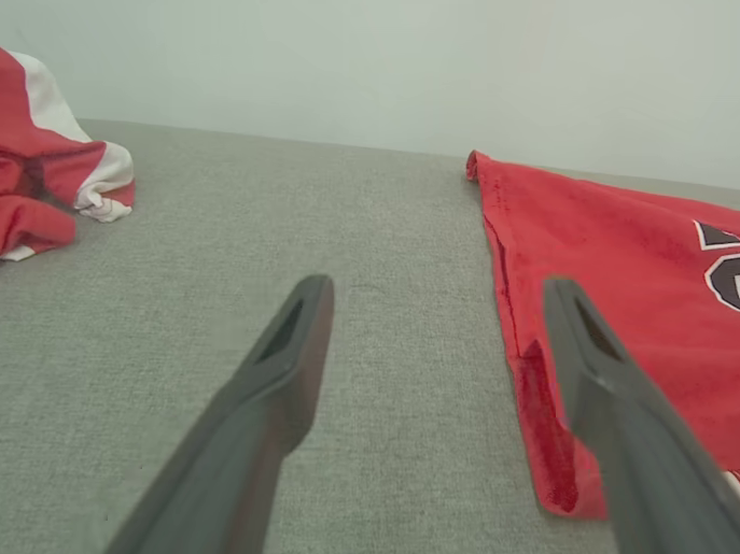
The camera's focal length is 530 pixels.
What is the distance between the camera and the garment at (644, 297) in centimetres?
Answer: 29.2
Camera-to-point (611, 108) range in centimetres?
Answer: 64.4
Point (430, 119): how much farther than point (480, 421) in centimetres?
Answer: 42.9
